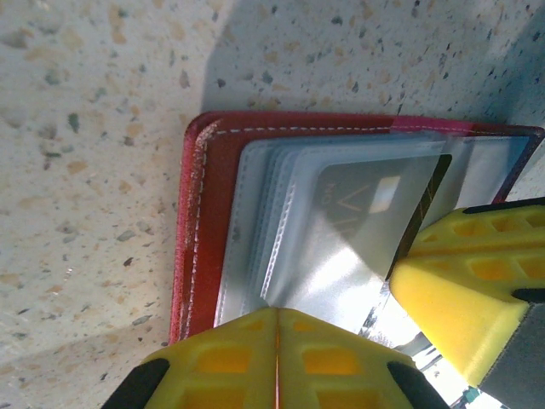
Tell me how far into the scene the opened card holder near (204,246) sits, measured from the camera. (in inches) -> Roughly 2.8 inches.
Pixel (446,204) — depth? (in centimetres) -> Roughly 12.5 centimetres.
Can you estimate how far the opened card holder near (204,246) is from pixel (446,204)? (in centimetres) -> It comes to 9.7 centimetres.
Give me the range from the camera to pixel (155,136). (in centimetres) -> Approximately 6.0 centimetres.
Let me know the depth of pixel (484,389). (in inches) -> 4.0 inches from the camera.
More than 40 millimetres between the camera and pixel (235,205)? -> Yes.
